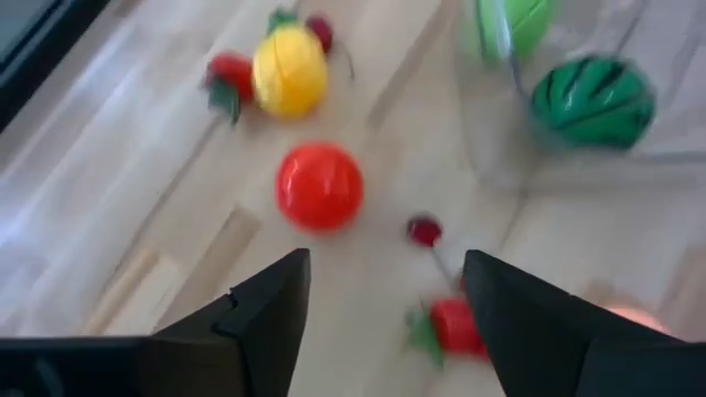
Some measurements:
Operator: How wide does the red ball measure, in cm?
Robot: ~5.1 cm
Operator: what depth is the yellow fruit at
[cm]
Robot: ~21.3 cm
Operator: Roughly how far is the strawberry near (x=455, y=326) from the cherry near (x=425, y=231) in the actual scene, in cm?
Robot: ~5.7 cm
Operator: Find the distance between the yellow fruit near (x=289, y=71) and the red ball near (x=318, y=186). [cm]
Robot: ~7.3 cm
